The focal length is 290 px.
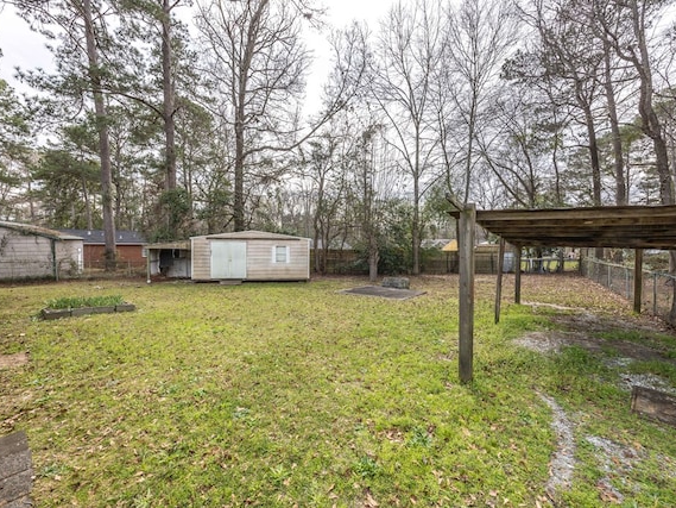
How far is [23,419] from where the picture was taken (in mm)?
3023

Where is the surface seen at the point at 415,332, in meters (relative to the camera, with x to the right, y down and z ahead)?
(1.53, 1.55, 5.76)

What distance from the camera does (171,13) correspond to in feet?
38.8

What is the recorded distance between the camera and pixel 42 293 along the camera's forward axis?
1020cm

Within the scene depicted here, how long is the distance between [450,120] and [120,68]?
1473 cm

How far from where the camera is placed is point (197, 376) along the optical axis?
154 inches

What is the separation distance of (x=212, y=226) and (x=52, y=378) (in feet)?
40.3

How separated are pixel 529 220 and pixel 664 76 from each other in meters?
7.24

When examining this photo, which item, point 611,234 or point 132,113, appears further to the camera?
point 132,113

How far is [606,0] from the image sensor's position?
672 cm

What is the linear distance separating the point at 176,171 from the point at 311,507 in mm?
16640

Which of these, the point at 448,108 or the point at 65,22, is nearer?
the point at 65,22

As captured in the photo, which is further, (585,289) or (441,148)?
(441,148)

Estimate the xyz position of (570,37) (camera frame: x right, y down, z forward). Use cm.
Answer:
(633, -586, 781)

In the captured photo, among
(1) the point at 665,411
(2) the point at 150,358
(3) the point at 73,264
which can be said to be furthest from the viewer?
(3) the point at 73,264

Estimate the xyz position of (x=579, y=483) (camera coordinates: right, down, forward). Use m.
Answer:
(1.79, 1.70, 2.13)

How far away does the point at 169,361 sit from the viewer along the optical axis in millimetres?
4424

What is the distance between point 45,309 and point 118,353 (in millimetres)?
3895

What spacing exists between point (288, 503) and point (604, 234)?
6.70m

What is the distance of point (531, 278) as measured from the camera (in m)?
14.2

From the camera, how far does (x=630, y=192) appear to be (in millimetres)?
17179

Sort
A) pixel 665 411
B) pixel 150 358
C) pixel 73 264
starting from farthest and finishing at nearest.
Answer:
1. pixel 73 264
2. pixel 150 358
3. pixel 665 411

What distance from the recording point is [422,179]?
16.1m
